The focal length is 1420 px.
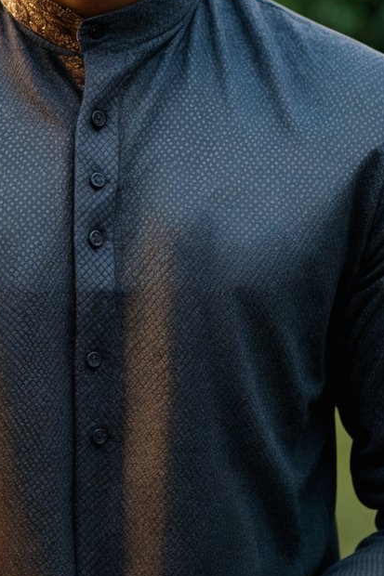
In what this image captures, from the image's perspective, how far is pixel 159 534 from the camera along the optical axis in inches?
71.2

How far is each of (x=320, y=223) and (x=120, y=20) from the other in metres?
0.38

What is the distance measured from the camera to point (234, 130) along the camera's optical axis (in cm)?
183

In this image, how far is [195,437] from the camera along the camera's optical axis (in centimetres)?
179

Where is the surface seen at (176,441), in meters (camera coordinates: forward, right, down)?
(1.79, -0.02, 0.19)

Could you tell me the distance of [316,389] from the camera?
6.19 ft

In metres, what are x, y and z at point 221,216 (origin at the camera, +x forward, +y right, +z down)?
(1.78, 0.04, -0.09)

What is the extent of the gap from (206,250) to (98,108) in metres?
0.24

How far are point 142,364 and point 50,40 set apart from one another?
459 millimetres

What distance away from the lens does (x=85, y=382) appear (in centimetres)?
177

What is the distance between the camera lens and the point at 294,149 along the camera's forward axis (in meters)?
1.82

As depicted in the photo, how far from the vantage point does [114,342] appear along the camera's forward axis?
1772 mm

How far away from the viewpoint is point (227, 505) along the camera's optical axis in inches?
71.9

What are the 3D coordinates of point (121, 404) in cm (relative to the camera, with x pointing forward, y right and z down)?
(179, -9, 14)

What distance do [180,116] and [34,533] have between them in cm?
56

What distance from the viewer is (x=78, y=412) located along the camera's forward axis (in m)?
1.78

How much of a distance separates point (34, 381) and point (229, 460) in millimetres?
266

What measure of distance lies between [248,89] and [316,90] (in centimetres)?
9
